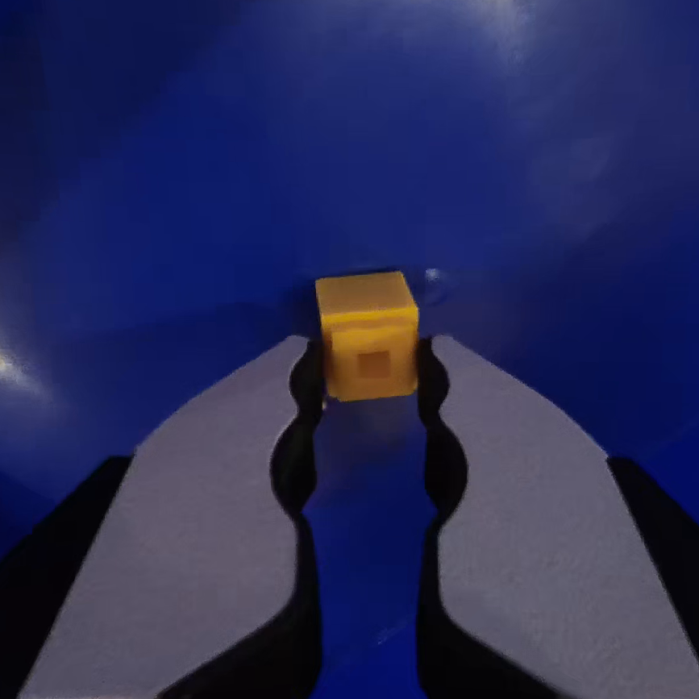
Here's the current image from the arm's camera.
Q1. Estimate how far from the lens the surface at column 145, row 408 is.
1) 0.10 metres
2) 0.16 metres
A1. 2) 0.16 metres

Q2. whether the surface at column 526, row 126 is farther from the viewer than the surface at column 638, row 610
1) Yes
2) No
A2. 1) Yes

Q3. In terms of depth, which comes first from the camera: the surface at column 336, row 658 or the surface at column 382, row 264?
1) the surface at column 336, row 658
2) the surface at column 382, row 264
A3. 2) the surface at column 382, row 264

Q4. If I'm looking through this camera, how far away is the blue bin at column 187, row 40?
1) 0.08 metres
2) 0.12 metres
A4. 2) 0.12 metres

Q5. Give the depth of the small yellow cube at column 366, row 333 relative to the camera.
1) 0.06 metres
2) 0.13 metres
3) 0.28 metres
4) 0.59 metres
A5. 2) 0.13 metres

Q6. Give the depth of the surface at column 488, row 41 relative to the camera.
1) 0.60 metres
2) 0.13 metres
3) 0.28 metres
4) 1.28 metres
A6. 2) 0.13 metres

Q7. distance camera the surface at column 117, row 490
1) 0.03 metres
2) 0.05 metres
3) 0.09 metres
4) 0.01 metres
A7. 3) 0.09 metres

